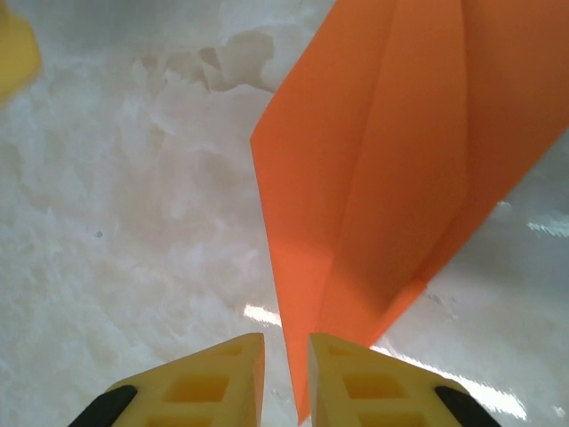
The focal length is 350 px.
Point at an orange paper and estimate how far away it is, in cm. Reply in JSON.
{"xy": [415, 108], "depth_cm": 13.4}
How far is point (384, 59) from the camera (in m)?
0.136
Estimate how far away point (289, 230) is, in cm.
15.9
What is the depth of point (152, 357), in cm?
19.8
